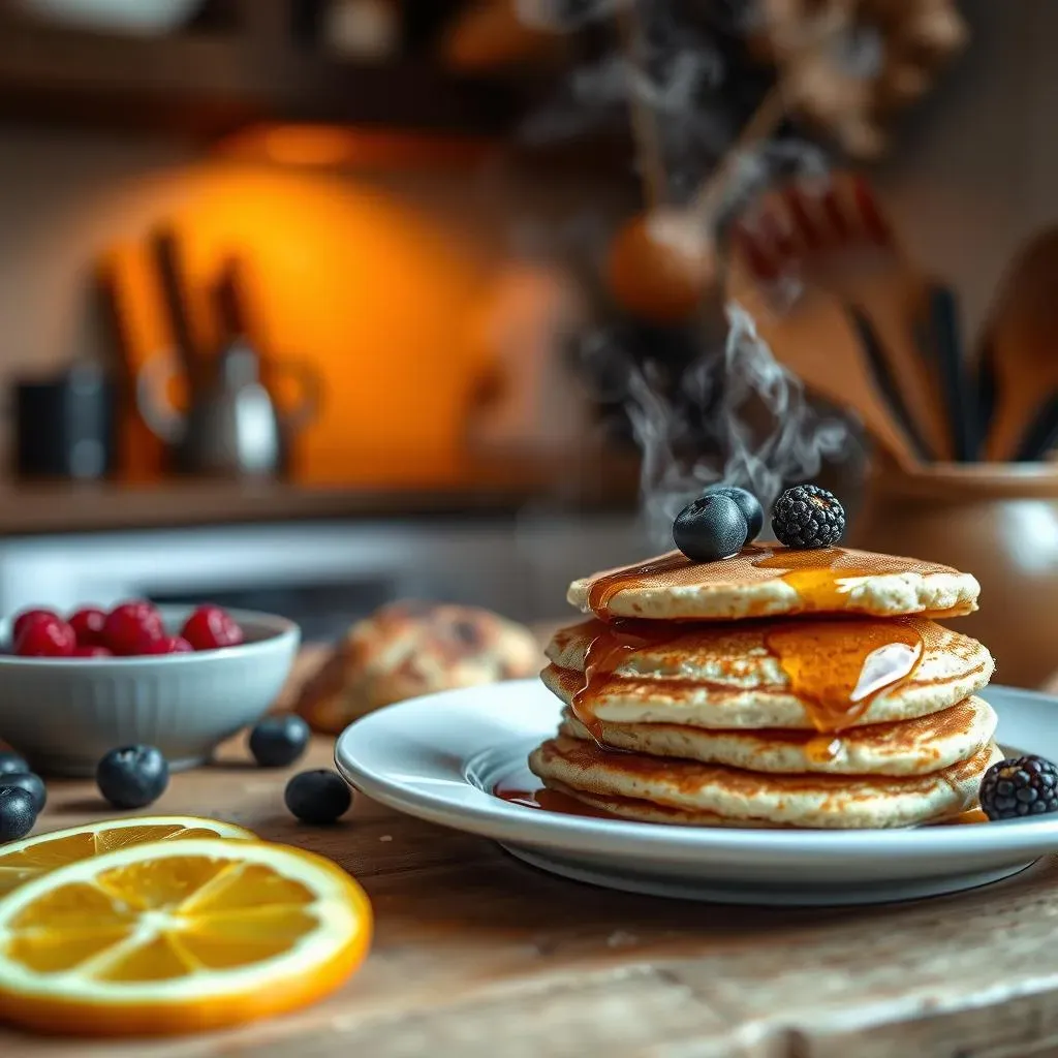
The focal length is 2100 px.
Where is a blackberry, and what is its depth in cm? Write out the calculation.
Location: (807, 518)
Endpoints: (772, 516), (844, 520)
Span in the image = √((844 − 772)² + (520 − 516)²) = 72 px
True span ≈ 1.9 cm
Distance = focal length × true span ÷ span in the image = 2100 × 1.9 ÷ 72 = 55.4 cm
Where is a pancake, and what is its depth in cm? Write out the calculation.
Location: (754, 789)
Endpoints: (532, 770), (973, 802)
Span in the image = √((973 − 532)² + (802 − 770)²) = 442 px
True span ≈ 10.4 cm
Distance = focal length × true span ÷ span in the image = 2100 × 10.4 ÷ 442 = 49.4 cm
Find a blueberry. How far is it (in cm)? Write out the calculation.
Location: (710, 529)
Endpoints: (672, 537), (745, 520)
Span in the image = √((745 − 672)² + (537 − 520)²) = 75 px
True span ≈ 1.9 cm
Distance = focal length × true span ÷ span in the image = 2100 × 1.9 ÷ 75 = 53.2 cm
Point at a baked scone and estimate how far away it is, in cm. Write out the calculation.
Location: (413, 659)
Endpoints: (302, 689), (528, 629)
Span in the image = √((528 − 302)² + (689 − 629)²) = 234 px
True span ≈ 7.8 cm
Distance = focal length × true span ÷ span in the image = 2100 × 7.8 ÷ 234 = 70.0 cm
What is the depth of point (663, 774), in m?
0.501
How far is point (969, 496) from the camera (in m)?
0.666
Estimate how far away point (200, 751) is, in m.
0.623
